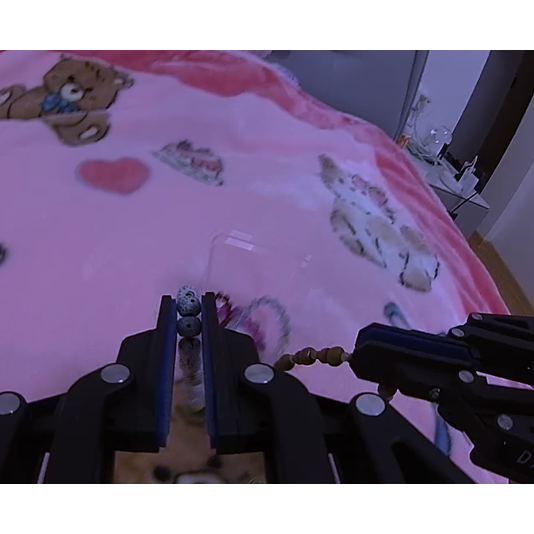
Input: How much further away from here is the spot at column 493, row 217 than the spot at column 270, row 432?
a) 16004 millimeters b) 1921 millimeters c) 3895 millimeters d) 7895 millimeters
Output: b
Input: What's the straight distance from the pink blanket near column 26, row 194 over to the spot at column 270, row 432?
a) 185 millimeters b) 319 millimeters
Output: b
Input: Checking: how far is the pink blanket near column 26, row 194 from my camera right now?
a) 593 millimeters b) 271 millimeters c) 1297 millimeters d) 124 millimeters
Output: b
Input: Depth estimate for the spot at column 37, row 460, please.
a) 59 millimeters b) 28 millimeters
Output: a
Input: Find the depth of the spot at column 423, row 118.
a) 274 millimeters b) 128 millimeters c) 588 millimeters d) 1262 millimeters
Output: d
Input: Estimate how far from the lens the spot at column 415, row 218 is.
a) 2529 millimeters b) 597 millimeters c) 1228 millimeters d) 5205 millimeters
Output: b
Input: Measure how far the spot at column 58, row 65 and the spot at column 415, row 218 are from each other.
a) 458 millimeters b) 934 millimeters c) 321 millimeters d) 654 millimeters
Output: d
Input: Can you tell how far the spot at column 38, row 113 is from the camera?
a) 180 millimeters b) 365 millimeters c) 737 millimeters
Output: b
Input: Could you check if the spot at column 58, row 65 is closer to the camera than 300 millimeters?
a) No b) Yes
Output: a
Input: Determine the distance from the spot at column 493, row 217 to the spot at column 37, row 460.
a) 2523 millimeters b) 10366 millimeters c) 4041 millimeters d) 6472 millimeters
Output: a
